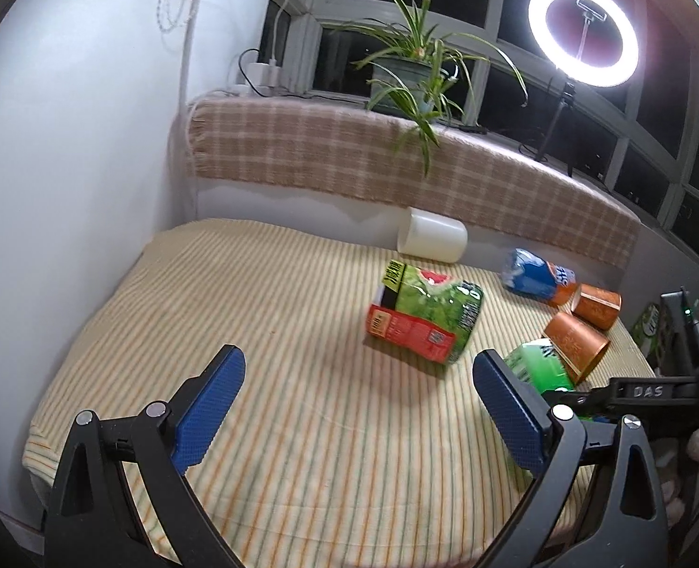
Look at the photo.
Operator: How far are the white cup at (433, 241) and the spot at (309, 393) from each other? Measure in metres.
Robot: 0.283 metres
Operator: The white cup at (433, 241) — depth? Measure in metres.
Robot: 0.408 metres
Operator: the spot at (536, 305) further than 0.29 metres from cam
Robot: Yes
Operator: whether the spot at (586, 405) is farther from the viewer than the spot at (157, 342)
Robot: No
Operator: The spot at (513, 298) is how far from the camera? Measure in metres.
Robot: 0.399 metres
Operator: Need depth of the spot at (305, 244) from the camera. Measure in metres.
Robot: 0.420 metres
